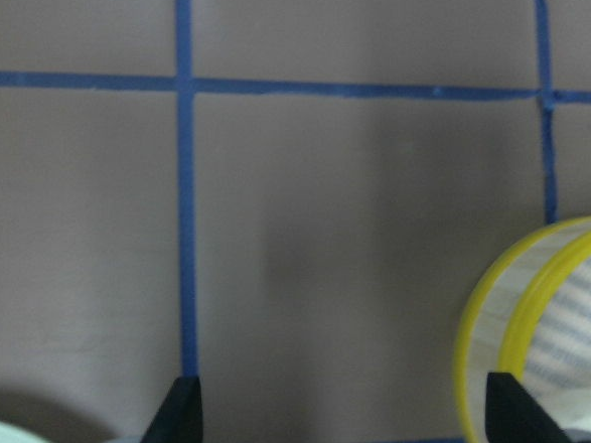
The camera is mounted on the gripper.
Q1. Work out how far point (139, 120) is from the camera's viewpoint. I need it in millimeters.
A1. Its depth is about 293mm.

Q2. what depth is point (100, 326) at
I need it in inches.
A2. Around 11.2in.

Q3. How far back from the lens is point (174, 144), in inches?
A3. About 11.6in from the camera.

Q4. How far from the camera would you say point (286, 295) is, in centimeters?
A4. Point (286, 295) sits about 29.7cm away.

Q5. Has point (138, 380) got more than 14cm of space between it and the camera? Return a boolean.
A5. True

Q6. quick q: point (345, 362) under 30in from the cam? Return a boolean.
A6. True

